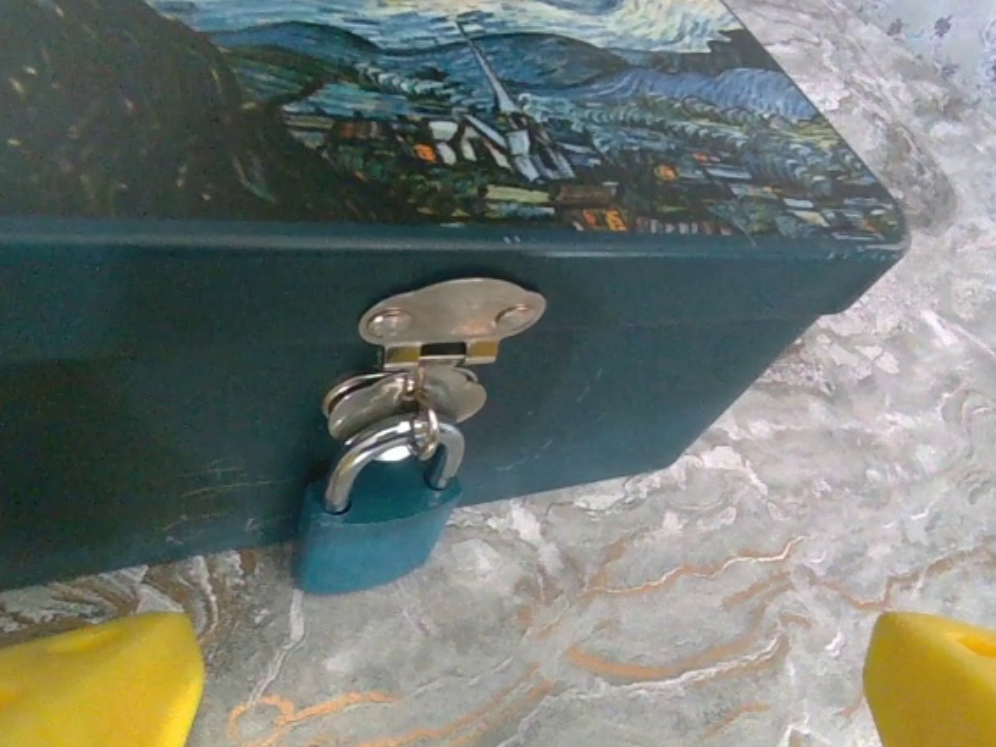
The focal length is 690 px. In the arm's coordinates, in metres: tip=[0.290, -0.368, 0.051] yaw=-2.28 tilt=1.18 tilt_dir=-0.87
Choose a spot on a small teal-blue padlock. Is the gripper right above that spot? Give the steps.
Small teal-blue padlock: pixel (375, 519)
Going straight down, the gripper lands at: (460, 716)
Error right in the picture ≈ -0.023 m
Error up in the picture ≈ 0.020 m
Picture right, in the arm's axes = (cos(yaw), sin(yaw)) = (cos(-2.28), sin(-2.28)) = (-0.651, -0.759)
Picture up, in the arm's axes = (-sin(yaw), cos(yaw)) = (0.759, -0.651)
Move = error right · picture right + error up · picture up = -0.023 · (-0.651, -0.759) + 0.020 · (0.759, -0.651) = (0.030, 0.004) m
New position = tip + move = (0.290, -0.368) + (0.030, 0.004) = (0.320, -0.364) m
Distance to move = √(0.030² + 0.004²) = 0.030 m
Lined up (within 0.02 m)? 0.030 ≥ 0.02, so no
